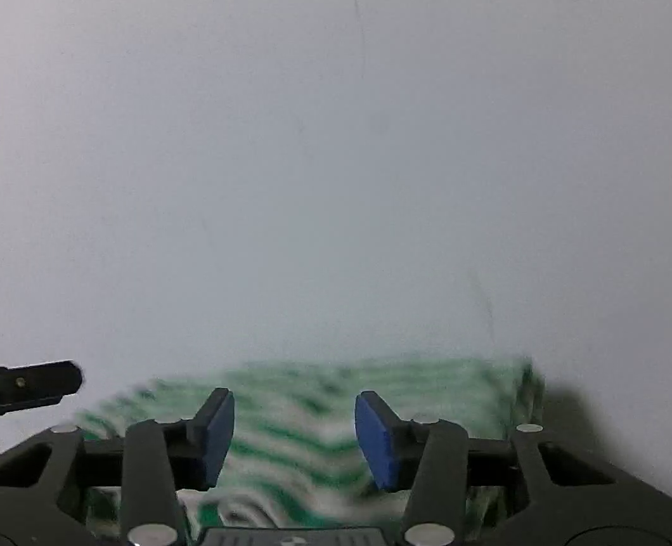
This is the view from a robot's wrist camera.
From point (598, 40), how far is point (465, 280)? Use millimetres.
213 millimetres
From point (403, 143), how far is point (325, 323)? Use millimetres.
174 millimetres
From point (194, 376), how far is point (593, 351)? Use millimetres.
415 millimetres
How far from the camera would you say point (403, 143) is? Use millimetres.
353 millimetres
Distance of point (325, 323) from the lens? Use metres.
0.428 metres
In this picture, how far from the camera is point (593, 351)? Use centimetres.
33.5 centimetres
